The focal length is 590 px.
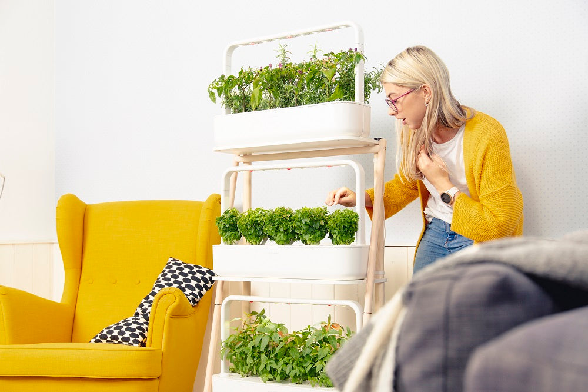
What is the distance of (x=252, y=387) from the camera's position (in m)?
2.13

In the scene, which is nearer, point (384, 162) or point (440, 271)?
point (440, 271)

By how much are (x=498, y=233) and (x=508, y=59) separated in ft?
2.62

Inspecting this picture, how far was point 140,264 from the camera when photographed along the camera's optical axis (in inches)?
106

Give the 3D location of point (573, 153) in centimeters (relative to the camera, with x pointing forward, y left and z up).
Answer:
(210, -100, 15)

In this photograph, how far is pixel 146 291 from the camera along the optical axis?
2.64 metres

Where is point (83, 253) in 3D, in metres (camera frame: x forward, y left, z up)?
(2.82, 1.01, -0.28)

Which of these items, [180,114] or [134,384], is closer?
[134,384]

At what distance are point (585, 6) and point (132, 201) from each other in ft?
6.86

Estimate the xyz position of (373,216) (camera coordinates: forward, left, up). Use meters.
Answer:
(2.10, -0.28, -0.07)

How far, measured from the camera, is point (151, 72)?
3.08 meters

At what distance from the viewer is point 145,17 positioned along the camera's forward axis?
312 centimetres

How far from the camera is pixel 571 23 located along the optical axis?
2135mm

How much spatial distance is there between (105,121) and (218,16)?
860 mm

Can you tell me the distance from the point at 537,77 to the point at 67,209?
210 cm

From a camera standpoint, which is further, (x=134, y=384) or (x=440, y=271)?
(x=134, y=384)

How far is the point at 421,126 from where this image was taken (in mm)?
1951

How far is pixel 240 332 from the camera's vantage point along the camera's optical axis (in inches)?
89.6

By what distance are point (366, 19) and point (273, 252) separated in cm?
113

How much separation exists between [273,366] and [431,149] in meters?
0.96

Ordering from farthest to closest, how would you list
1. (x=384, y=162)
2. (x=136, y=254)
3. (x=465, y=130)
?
(x=136, y=254) > (x=384, y=162) > (x=465, y=130)

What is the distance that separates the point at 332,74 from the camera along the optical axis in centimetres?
207

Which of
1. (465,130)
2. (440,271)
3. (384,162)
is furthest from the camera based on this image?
(384,162)
